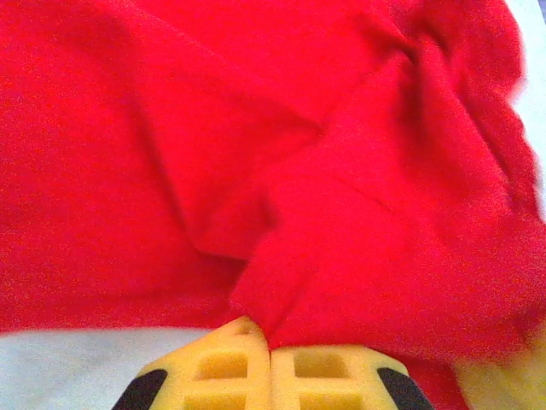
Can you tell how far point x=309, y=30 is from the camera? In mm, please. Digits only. 187
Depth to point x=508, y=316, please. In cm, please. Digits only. 9.6
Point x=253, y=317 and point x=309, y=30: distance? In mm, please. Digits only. 166
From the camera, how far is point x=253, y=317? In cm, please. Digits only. 8.3
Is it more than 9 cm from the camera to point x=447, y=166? Yes
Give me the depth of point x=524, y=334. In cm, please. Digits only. 9.4
